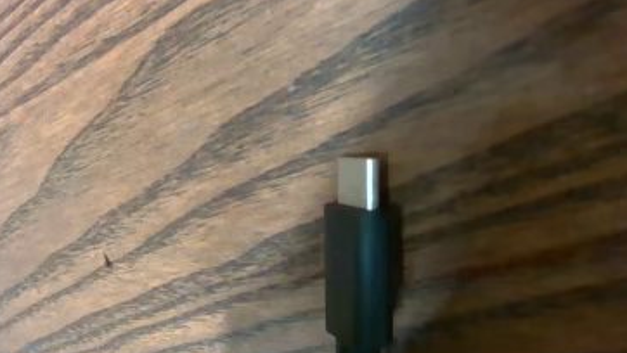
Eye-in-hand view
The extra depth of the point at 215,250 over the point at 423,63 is 3 centimeters.
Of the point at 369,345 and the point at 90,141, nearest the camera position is the point at 369,345.
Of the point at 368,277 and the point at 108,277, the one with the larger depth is the point at 108,277.
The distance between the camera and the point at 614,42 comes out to 7 centimeters.
